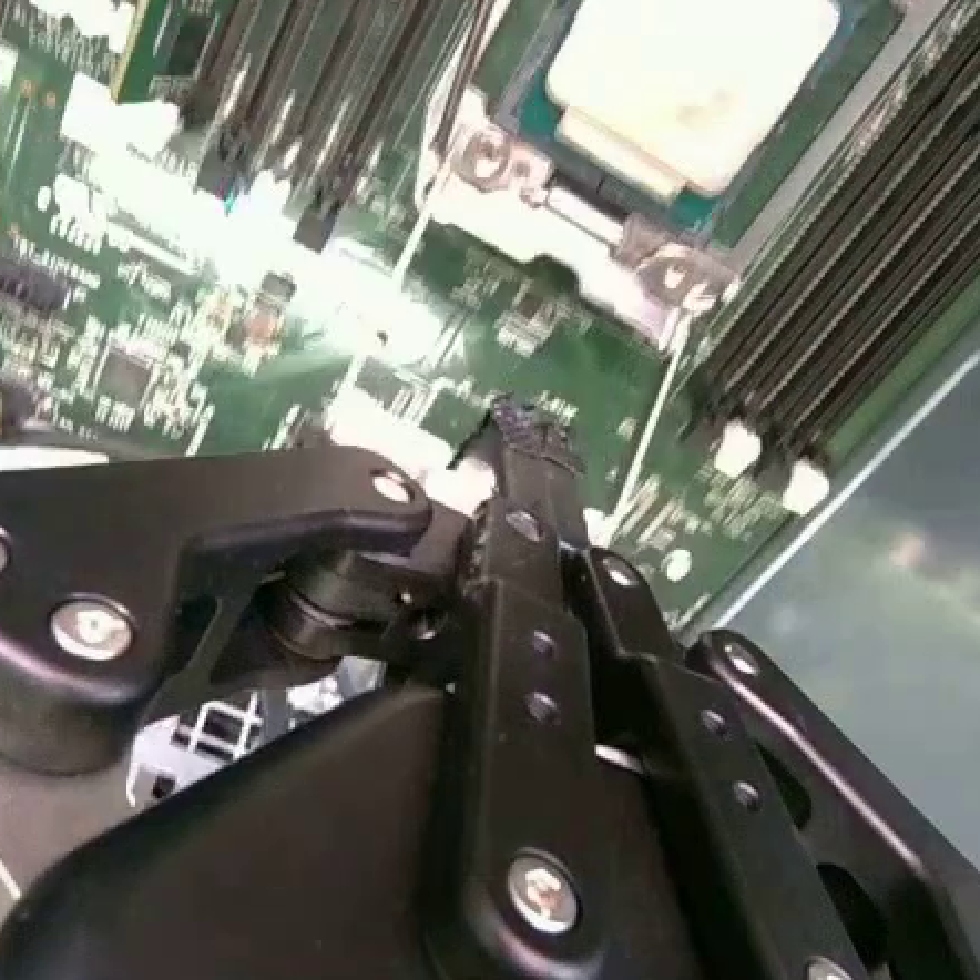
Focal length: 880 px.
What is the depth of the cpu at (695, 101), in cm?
16.5
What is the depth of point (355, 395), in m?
0.210
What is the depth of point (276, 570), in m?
0.110
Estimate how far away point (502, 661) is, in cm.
8.6
